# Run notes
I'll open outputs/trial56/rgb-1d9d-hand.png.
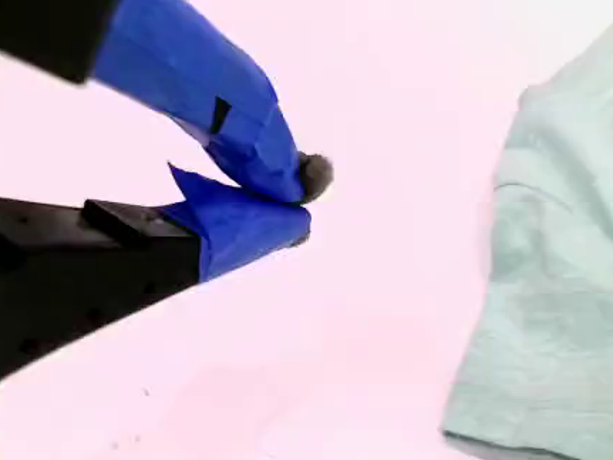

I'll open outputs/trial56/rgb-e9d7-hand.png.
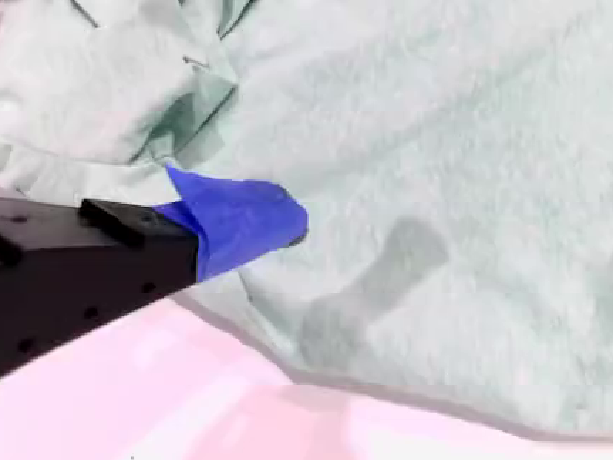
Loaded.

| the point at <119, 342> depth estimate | 6.7 inches |
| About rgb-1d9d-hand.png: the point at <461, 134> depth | 8.6 inches |
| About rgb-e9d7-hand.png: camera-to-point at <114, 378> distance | 6.5 inches |
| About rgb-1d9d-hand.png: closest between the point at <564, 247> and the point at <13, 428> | the point at <564, 247> |
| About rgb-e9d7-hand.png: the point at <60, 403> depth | 6.6 inches |
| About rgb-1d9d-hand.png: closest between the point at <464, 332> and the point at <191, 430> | the point at <464, 332> |
